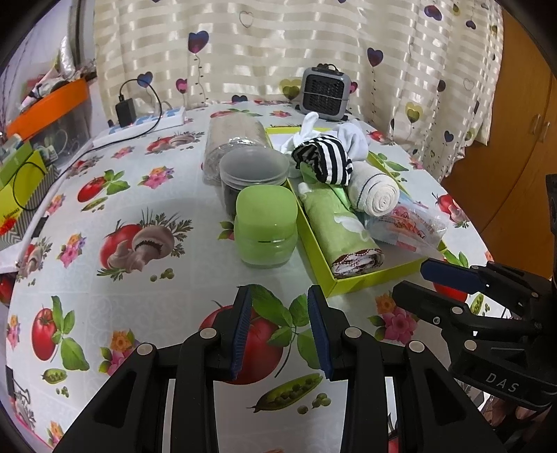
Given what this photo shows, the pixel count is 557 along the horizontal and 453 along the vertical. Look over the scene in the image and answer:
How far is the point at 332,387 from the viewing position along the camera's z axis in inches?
5.12

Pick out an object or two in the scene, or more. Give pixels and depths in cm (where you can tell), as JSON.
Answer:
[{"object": "white bandage roll", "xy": [374, 192], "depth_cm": 17.8}, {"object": "clear lidded tub", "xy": [254, 171]}, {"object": "black-and-white striped sock", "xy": [324, 160], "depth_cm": 19.1}, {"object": "green-lidded jar", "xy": [266, 227], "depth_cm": 15.1}, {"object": "plastic-wrapped grey roll", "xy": [233, 139], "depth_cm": 22.2}, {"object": "power strip", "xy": [139, 122], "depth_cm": 38.6}]

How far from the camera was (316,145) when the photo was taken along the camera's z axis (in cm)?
19.3

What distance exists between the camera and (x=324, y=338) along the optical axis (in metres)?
0.077

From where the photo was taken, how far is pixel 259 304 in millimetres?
172

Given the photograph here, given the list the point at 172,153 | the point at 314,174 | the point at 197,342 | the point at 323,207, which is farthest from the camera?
the point at 172,153

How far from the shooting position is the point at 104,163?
0.310 metres

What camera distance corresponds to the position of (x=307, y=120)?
0.244m

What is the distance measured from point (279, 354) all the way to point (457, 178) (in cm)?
106.2

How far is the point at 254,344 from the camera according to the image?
5.93 inches

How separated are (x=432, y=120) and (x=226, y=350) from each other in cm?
104.1

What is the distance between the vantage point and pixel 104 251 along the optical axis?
188 mm

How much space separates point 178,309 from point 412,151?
1.033 meters

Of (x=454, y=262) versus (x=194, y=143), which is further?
(x=194, y=143)

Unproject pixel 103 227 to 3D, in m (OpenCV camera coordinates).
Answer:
(-0.227, -0.012, 0.210)

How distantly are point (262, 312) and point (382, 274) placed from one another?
0.357 feet

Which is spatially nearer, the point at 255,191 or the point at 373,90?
the point at 255,191

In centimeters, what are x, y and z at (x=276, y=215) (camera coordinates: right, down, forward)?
(-0.1, -1.6, 15.7)
